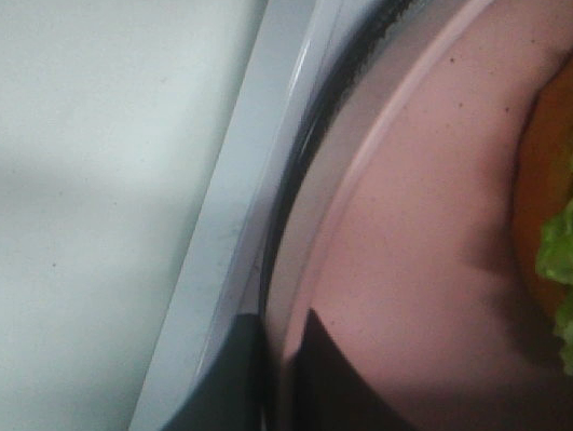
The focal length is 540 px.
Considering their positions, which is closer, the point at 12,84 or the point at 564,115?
the point at 564,115

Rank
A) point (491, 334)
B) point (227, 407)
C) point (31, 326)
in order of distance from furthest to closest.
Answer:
1. point (31, 326)
2. point (491, 334)
3. point (227, 407)

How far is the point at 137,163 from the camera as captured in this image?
0.183m

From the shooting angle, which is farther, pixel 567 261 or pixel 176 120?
pixel 176 120

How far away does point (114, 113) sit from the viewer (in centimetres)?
17.4

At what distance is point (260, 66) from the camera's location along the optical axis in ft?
0.553

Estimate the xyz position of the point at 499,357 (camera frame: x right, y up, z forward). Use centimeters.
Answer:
(5.8, -3.9, 15.2)

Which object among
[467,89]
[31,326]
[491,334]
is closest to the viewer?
[467,89]

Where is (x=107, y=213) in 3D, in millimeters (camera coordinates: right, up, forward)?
(-61, 1, 181)

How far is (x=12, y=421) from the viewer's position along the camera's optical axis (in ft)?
0.599

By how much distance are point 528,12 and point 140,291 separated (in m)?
0.148

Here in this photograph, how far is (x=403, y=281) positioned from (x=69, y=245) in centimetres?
10.9

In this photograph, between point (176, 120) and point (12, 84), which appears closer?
point (12, 84)

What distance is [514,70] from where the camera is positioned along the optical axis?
0.130 meters

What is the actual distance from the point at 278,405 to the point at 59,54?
0.130 m

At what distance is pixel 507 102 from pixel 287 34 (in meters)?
0.065

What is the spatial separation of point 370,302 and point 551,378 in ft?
0.210

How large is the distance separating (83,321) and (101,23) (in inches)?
3.92

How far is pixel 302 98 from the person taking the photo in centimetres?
15.5

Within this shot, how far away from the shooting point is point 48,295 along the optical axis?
7.00 inches

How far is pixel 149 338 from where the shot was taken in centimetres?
20.2

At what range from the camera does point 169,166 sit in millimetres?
189

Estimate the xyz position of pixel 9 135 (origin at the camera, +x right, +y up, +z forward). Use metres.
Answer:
(-0.083, 0.024, 0.160)
